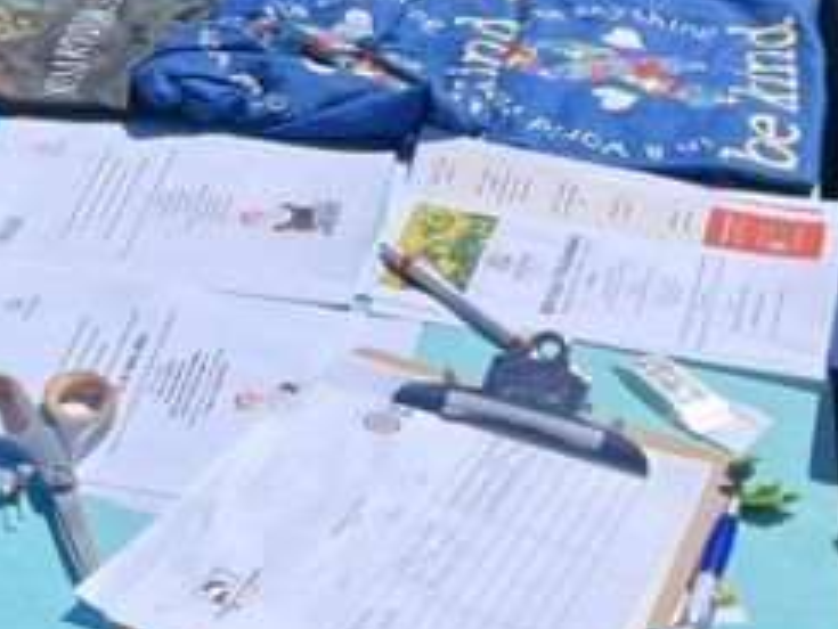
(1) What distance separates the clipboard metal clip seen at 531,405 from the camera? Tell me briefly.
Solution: Looks like 1.52 m.
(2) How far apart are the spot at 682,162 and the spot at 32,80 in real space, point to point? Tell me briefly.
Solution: Around 0.45 m, point to point.
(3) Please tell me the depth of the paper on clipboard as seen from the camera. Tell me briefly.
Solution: About 1.39 m from the camera.
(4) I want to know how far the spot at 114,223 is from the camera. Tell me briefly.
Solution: It's 1.75 m away.
